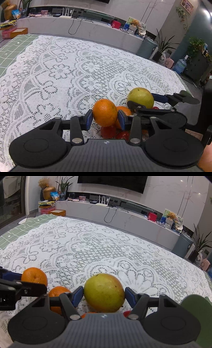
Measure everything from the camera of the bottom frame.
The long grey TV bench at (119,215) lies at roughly 1.430 m from the camera.
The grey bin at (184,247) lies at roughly 1.103 m from the camera.
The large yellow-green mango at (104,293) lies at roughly 0.121 m from the camera.
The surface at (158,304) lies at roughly 0.068 m from the camera.
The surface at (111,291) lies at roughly 0.123 m from the camera.
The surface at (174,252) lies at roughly 1.297 m from the camera.
